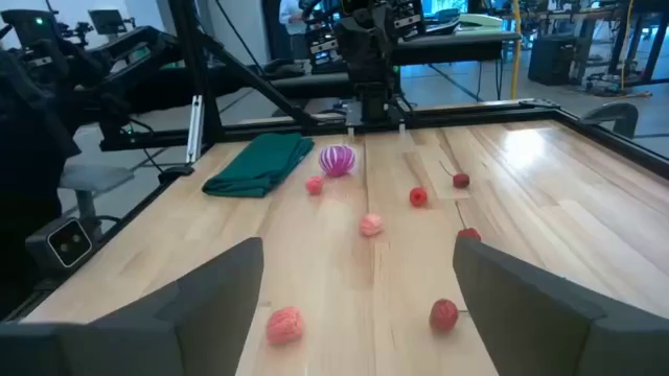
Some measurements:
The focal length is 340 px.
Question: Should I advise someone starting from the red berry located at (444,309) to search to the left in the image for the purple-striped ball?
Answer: yes

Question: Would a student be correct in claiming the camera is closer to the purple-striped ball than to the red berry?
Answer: no

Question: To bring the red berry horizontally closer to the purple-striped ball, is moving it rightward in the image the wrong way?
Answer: yes

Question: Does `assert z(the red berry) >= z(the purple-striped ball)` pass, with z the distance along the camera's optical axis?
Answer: no

